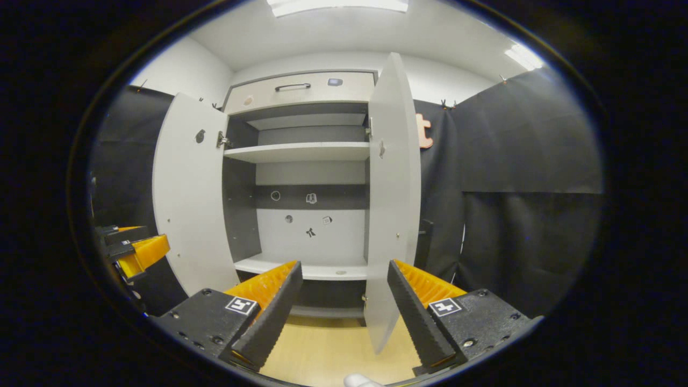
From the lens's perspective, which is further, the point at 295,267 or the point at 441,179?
the point at 441,179

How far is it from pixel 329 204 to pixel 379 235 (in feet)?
1.033

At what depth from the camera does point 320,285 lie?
0.459 m

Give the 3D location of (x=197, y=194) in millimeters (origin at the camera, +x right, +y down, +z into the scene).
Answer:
(-297, -7, 251)

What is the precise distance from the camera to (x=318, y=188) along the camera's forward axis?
53.8cm

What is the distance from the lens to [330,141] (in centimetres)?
51.0

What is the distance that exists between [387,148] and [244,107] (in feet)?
1.178

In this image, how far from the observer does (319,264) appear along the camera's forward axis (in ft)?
1.538

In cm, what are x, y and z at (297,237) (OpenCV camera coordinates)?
(-16.2, 15.5, 55.6)

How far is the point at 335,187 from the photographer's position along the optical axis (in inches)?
21.18

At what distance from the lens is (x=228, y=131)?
32.2 cm

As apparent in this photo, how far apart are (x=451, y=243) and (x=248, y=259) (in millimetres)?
927

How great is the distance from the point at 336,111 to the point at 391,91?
0.248 metres

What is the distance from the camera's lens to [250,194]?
493 millimetres

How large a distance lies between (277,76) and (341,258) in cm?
64.0

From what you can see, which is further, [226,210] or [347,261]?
[347,261]

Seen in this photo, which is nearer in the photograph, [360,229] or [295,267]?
[295,267]

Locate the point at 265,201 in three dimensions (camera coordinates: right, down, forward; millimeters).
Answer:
(-267, 14, 536)

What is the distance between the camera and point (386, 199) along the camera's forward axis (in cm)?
20.9

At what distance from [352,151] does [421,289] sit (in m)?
0.343

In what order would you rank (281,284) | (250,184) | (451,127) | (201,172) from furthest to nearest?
(451,127) > (250,184) > (201,172) > (281,284)

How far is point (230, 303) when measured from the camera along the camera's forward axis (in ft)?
0.179

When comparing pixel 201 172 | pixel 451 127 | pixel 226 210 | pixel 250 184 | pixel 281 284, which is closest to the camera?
pixel 281 284
